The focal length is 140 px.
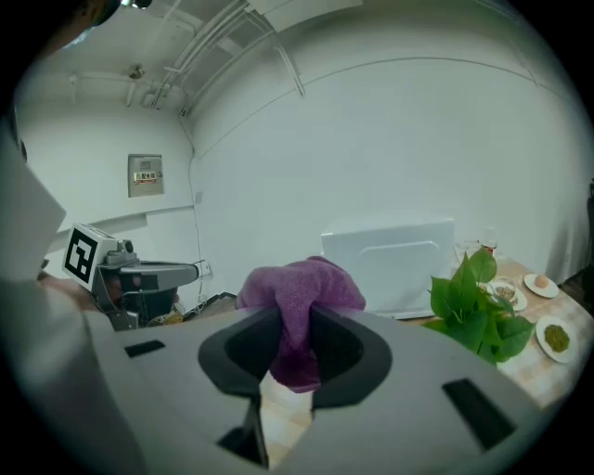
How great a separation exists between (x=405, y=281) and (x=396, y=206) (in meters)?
0.747

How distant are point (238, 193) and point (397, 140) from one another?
1.457 meters

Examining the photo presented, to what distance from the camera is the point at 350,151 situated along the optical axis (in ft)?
2.779

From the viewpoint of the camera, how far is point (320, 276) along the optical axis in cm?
10.4

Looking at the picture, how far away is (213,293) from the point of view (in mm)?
1853

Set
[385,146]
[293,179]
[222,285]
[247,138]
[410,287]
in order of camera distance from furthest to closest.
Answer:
1. [222,285]
2. [247,138]
3. [293,179]
4. [385,146]
5. [410,287]

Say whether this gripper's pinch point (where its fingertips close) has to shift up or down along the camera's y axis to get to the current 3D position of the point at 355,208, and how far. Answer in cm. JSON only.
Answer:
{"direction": "up", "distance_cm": 24.0}

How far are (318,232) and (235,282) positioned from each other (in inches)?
56.79

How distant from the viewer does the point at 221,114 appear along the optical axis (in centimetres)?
126.2

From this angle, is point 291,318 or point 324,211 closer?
point 291,318

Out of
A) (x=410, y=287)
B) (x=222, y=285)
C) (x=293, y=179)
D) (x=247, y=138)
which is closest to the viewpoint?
(x=410, y=287)

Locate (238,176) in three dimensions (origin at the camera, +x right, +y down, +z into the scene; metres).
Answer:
(-0.597, -0.608, 1.339)

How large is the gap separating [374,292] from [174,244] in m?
2.153

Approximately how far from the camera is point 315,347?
8.8 cm

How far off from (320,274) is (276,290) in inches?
1.41

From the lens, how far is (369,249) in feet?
0.895

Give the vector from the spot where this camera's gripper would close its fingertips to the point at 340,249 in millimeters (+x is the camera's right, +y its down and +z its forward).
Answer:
(104, -22, 193)

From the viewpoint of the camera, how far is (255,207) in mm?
1330

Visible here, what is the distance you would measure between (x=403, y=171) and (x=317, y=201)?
63.1cm

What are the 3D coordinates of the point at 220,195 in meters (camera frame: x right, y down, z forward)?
(-0.912, -0.478, 1.533)

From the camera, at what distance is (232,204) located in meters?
1.474

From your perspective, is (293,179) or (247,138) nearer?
(293,179)

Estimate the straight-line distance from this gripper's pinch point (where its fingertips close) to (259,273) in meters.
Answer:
0.032

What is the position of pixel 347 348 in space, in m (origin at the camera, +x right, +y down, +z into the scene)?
(0.028, 0.061, 0.061)

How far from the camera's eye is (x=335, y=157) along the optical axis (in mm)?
903

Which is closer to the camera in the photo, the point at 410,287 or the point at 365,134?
the point at 410,287

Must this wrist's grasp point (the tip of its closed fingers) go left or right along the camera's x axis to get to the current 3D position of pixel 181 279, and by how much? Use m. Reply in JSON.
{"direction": "left", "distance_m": 0.150}
